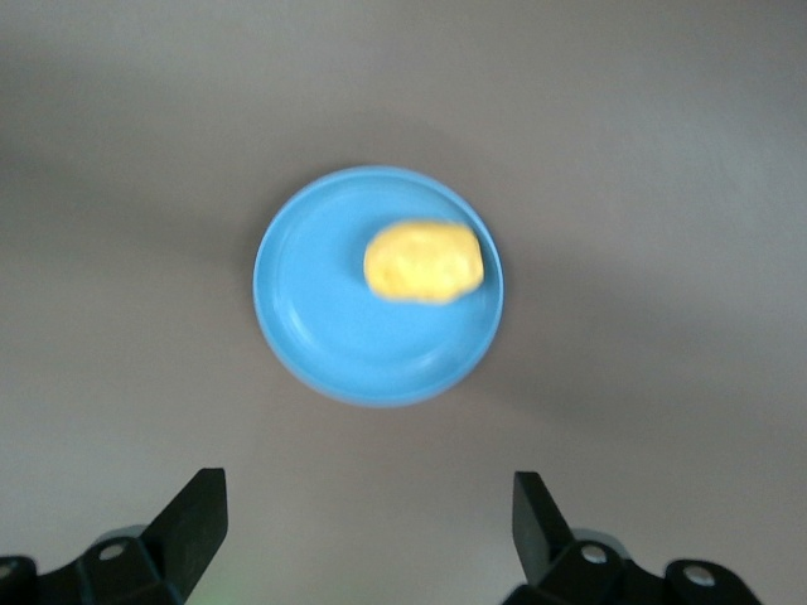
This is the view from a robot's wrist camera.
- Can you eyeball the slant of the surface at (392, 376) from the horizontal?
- 20°
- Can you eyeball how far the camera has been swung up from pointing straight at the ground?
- 20°
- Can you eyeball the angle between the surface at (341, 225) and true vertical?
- 87°
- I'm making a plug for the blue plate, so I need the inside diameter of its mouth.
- 19.1 cm
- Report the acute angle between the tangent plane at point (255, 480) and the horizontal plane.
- 0°
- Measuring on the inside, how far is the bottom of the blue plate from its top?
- 1.6 cm
